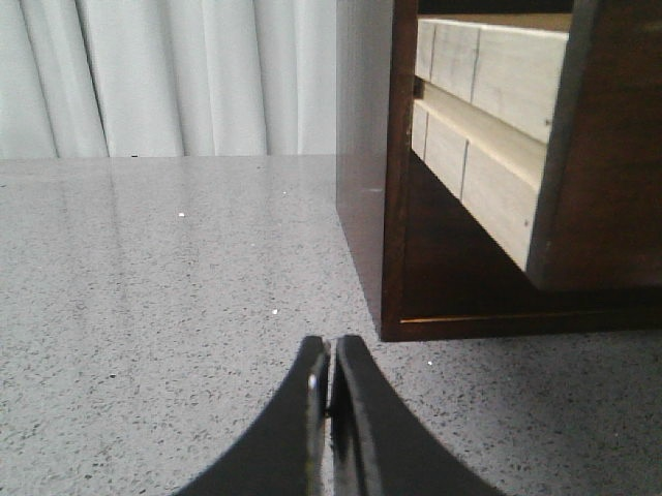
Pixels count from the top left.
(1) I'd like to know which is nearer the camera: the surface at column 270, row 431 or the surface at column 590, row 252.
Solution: The surface at column 270, row 431.
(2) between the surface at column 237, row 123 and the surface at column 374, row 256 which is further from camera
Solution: The surface at column 237, row 123 is the more distant one.
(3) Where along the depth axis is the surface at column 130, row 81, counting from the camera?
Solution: Approximately 0.710 metres.
